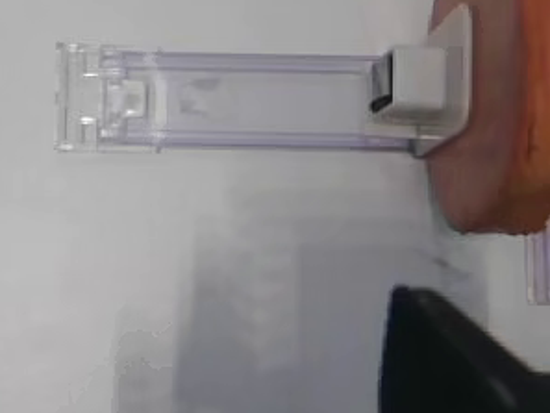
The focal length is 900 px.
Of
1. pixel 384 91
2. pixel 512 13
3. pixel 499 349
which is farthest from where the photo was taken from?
pixel 384 91

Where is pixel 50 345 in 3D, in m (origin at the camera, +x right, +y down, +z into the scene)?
(-0.076, 0.047, 0.308)

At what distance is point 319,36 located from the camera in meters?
0.324

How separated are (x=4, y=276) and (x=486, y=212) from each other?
15.9 centimetres

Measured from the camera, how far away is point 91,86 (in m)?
0.314

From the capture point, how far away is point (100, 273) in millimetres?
311

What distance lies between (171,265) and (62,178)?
49 mm

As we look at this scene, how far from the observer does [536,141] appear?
0.232 m

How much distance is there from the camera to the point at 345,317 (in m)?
0.320

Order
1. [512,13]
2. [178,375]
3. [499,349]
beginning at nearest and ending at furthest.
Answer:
[499,349] → [512,13] → [178,375]

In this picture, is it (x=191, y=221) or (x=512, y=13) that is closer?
(x=512, y=13)

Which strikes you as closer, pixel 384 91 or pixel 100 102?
pixel 384 91

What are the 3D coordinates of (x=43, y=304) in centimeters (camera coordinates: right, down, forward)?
(-7.9, 3.4, 30.9)

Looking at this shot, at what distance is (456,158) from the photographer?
11.07 inches

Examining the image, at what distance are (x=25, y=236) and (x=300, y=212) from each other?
0.315 feet

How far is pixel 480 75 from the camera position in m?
0.259

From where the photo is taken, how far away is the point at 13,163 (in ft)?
1.018

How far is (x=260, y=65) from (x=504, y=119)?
105 mm

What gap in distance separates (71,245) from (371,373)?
0.110m

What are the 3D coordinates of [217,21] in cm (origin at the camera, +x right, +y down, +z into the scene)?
(-2.0, -6.6, 32.1)

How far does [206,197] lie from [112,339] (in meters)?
0.058

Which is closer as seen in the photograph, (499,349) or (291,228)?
(499,349)

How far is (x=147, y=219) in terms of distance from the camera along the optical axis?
314 millimetres
